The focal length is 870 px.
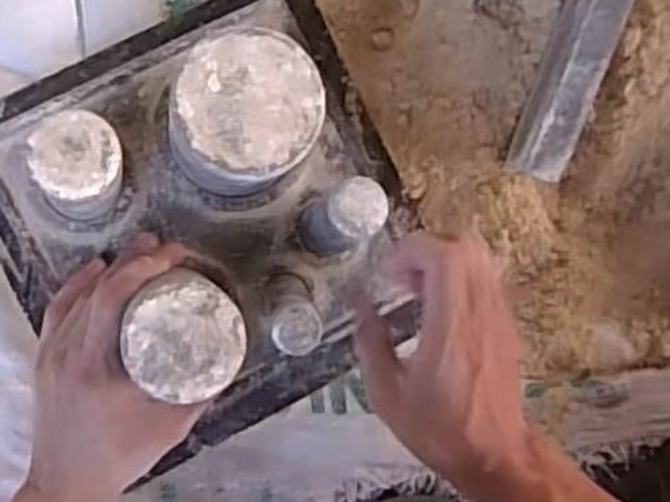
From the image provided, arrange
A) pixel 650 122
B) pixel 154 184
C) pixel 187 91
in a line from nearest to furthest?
pixel 187 91
pixel 154 184
pixel 650 122

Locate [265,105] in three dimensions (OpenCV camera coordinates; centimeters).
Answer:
(-3.4, -7.0, 42.3)

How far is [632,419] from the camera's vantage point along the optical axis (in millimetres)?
550

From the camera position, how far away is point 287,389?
528mm

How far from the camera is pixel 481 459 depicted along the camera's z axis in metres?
0.432

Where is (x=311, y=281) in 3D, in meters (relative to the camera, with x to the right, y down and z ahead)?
(-0.014, 0.018, 0.517)

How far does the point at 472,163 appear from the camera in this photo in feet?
1.795

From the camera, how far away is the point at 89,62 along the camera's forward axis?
0.506 metres

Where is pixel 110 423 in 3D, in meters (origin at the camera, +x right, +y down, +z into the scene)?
(-0.117, 0.090, 0.448)

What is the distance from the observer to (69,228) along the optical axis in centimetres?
48.9

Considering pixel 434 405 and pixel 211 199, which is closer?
pixel 434 405

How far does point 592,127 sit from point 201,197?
24.6 centimetres

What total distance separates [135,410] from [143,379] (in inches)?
2.06

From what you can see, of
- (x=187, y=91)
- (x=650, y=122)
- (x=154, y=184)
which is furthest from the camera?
(x=650, y=122)

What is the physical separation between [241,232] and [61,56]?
0.507 ft

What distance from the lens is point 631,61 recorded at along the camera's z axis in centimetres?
53.4

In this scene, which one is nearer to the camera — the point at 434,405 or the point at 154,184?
the point at 434,405

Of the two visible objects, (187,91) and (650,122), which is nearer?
(187,91)

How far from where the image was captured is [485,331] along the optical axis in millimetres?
434

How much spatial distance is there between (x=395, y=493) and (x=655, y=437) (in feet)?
0.546

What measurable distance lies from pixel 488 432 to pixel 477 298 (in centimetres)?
6.6

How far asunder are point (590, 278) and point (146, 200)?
0.282 meters

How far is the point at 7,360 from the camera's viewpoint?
506 mm
